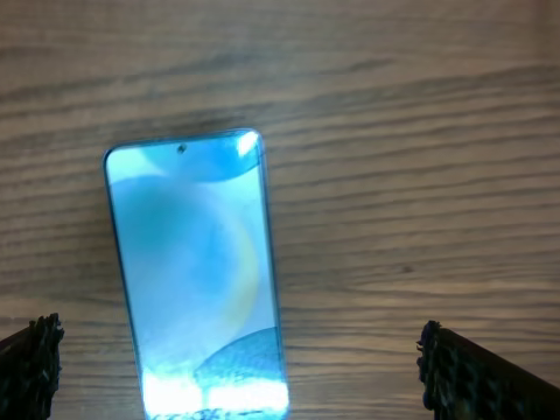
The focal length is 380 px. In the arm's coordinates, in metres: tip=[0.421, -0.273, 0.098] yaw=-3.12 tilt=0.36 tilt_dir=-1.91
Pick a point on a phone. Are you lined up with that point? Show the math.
Phone: at (197, 268)
Going straight down, the gripper lands at: (218, 256)
Offset right in the picture: about -0.010 m
Offset up in the picture: about -0.007 m
Picture right, in the arm's axes = (cos(yaw), sin(yaw)) = (cos(-3.12), sin(-3.12)) = (-1.000, -0.022)
Picture up, in the arm's axes = (-sin(yaw), cos(yaw)) = (0.022, -1.000)
Move = offset right * picture right + offset up * picture up = -0.010 * (-1.000, -0.022) + (-0.007) * (0.022, -1.000) = (0.010, 0.007) m
Goal = tip + move = (0.421, -0.273) + (0.010, 0.007) = (0.431, -0.266) m
Distance to move = sqrt(0.010^2 + 0.007^2) = 0.012 m
Lined up (within 0.02 m)? 0.012 < 0.02, so yes
